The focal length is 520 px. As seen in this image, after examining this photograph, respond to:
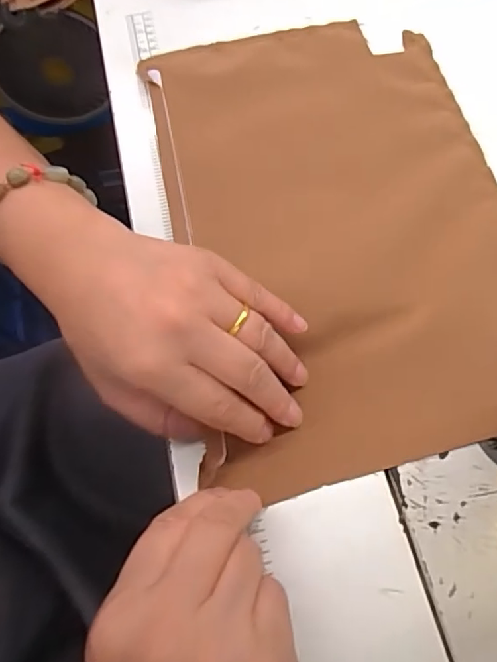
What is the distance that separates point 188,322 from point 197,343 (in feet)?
0.036

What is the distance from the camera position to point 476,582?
0.265 meters

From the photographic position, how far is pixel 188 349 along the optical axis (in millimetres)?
251

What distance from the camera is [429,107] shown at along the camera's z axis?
1.210ft

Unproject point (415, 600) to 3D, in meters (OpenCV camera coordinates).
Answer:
(0.086, 0.129, 0.267)

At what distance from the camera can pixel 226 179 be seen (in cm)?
34.6

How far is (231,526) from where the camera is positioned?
0.241 m

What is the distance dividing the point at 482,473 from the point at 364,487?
6.5cm

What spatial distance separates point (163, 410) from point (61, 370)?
0.185 metres

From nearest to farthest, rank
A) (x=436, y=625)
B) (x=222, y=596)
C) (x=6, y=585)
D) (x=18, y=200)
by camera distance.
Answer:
(x=222, y=596), (x=436, y=625), (x=18, y=200), (x=6, y=585)

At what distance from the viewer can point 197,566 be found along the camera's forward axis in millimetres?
227

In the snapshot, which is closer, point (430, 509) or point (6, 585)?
point (430, 509)

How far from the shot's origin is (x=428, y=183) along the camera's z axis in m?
0.339

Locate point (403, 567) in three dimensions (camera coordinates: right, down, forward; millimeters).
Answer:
(83, 116, 273)

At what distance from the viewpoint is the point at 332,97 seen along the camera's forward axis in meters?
0.373

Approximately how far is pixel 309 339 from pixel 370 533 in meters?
0.109

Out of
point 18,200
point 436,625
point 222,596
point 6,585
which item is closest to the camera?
point 222,596

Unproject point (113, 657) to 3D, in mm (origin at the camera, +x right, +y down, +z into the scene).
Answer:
(-44, 112, 210)

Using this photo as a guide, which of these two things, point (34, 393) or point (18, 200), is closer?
point (18, 200)

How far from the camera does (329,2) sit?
0.419 meters

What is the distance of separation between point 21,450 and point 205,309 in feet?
0.724

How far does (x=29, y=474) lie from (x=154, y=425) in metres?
0.152
